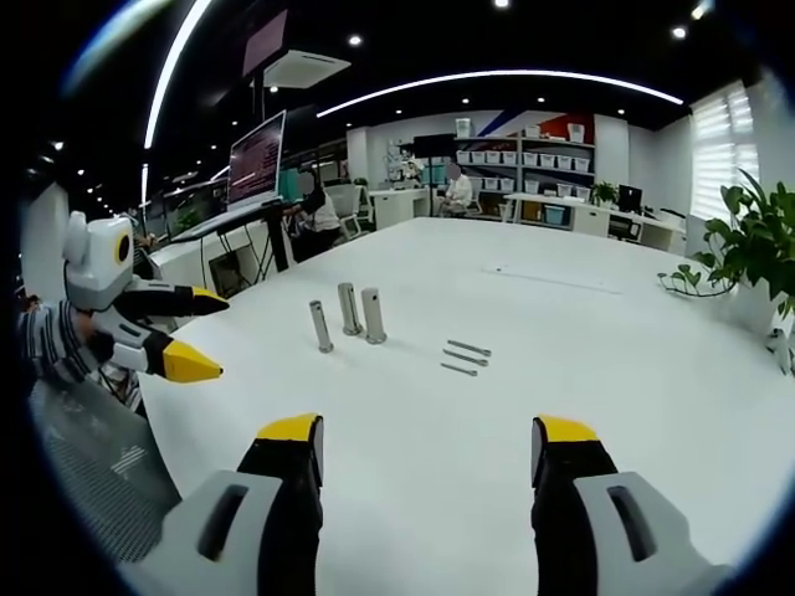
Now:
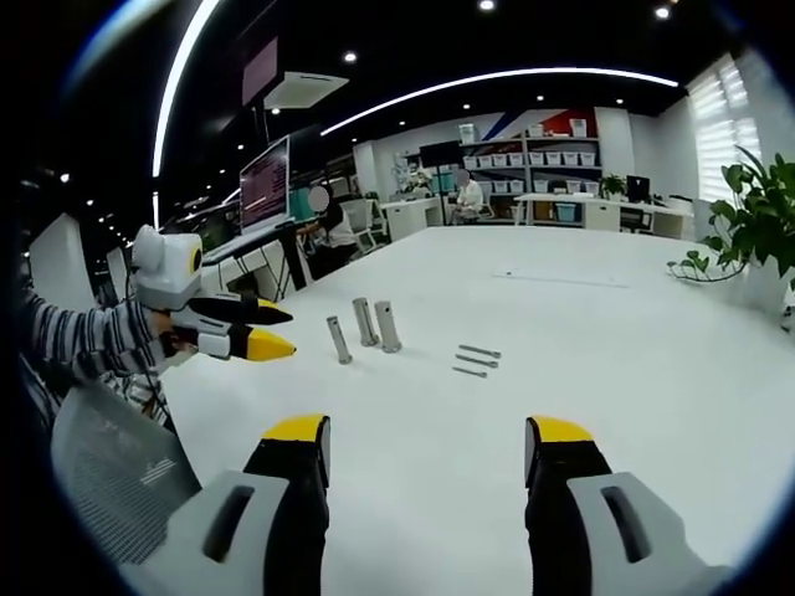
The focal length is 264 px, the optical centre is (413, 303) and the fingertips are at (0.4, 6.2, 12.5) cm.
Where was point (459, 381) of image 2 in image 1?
[448, 377]
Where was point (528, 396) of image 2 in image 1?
[521, 395]
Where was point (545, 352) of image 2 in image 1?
[537, 352]
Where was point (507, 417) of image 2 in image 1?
[501, 418]
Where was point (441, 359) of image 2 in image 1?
[429, 353]
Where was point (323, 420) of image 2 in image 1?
[316, 419]
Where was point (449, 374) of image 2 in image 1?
[437, 370]
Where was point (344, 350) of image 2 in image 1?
[326, 338]
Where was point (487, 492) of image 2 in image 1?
[480, 495]
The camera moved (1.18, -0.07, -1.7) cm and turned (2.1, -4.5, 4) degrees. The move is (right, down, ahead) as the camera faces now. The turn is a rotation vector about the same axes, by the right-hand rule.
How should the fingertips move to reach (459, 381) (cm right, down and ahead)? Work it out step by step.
Same point in image 1: (448, 377)
Lens distortion: small
With the camera's turn undone = (448, 377) rotated by (-2.1, 4.5, -4) degrees = (475, 385)
Shift in x = 475 − 459 = 16 px
Pixels from centre = 475 − 413 = 62 px
Depth = (focal length × move right − pixels from centre × move ahead) / shift = (264 × 1.18 − 62 × (-1.7)) / 16 = (311.52 − (-105.4)) / 16 = 416.92 / 16 = 26.1 cm
Right of the camera ≈ 4.8 cm
Down from the camera ≈ 8.0 cm
From the fingertips = (right, down, depth) − fingertips = (4.8, 8.0, 26.1) − (0.4, 6.2, 12.5) = (4.4, 1.8, 13.6) cm
Is that point where the fingertips would close? no
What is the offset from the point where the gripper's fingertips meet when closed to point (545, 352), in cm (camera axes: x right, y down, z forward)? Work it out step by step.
Same point in image 1: (537, 352)
Lens distortion: too large to triangulate
Depth ≈ 27.9 cm
Right of the camera ≈ 15.6 cm
Down from the camera ≈ 5.7 cm
From the fingertips = (right, down, depth) − fingertips = (15.6, 5.7, 27.9) − (0.4, 6.2, 12.5) = (15.2, -0.5, 15.4) cm
Is that point where the fingertips would close? no
